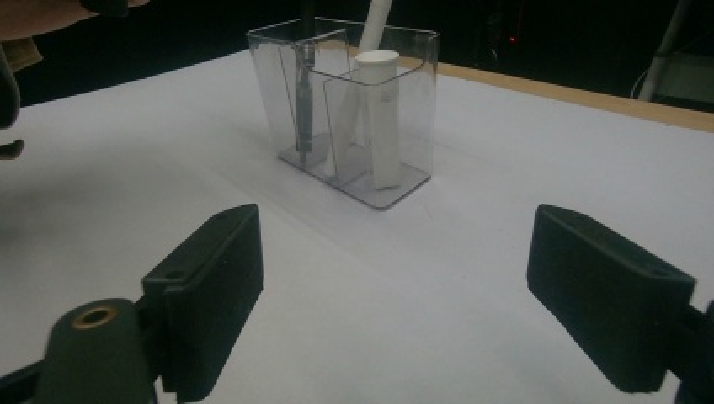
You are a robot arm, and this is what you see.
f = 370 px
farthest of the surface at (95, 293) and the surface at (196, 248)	surface at (95, 293)
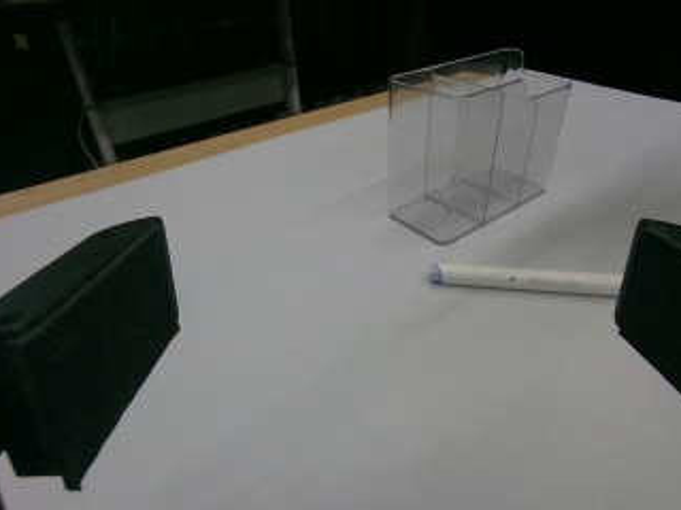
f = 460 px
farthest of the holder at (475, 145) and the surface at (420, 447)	holder at (475, 145)
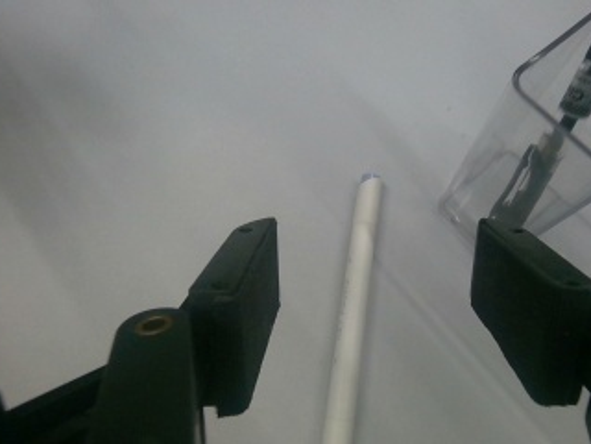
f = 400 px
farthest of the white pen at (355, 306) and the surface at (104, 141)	surface at (104, 141)
